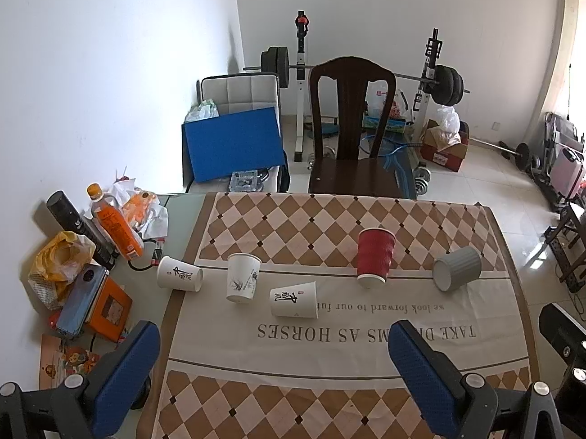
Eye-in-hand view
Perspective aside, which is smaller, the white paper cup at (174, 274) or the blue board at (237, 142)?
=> the white paper cup
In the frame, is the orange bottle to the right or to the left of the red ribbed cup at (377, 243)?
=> left
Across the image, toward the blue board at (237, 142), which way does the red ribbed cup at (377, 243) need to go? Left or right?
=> left
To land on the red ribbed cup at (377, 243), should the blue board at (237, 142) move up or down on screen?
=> down
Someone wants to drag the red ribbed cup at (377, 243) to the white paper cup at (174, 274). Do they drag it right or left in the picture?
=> left
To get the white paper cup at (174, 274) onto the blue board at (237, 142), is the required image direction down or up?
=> up
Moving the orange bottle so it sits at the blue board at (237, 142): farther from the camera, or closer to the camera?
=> farther
